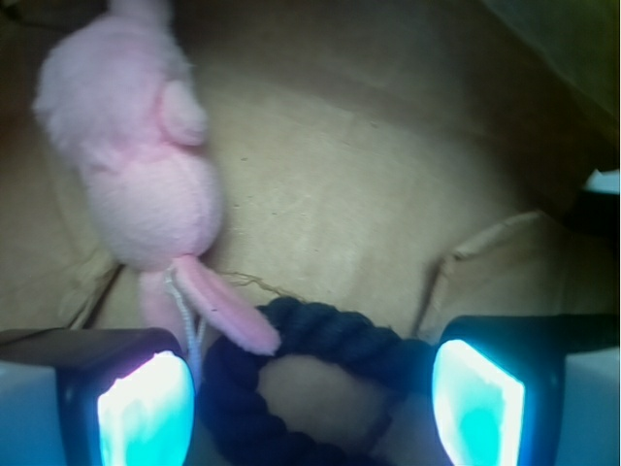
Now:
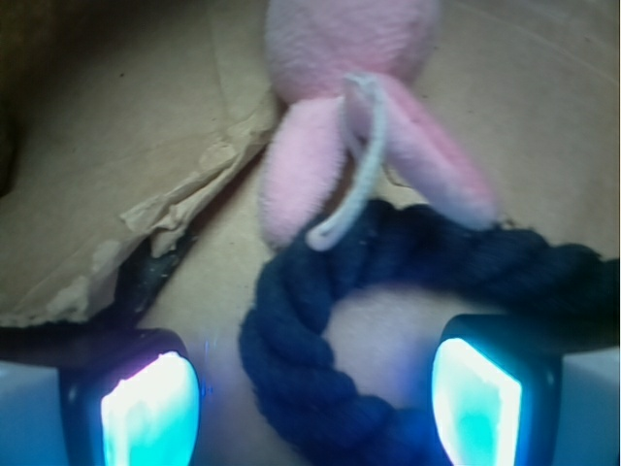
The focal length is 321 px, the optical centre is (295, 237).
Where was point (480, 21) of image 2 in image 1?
[279, 126]
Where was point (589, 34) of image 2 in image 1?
[373, 120]
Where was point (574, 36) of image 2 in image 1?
[360, 125]
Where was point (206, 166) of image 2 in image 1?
[64, 314]
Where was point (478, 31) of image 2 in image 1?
[277, 137]
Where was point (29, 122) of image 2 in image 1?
out of view
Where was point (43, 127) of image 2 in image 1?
out of view
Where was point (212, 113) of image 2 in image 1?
[62, 248]
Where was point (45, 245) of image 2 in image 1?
out of view
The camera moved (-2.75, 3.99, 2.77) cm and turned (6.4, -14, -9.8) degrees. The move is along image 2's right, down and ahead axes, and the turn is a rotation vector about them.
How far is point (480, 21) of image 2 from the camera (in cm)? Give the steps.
Match in image 1: (279, 126)
Lens distortion: too large to triangulate
Depth by eye ≈ 9.0 cm
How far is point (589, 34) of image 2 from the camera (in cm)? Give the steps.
Match in image 1: (373, 120)
Lens distortion: too large to triangulate
Depth by eye ≈ 8.5 cm
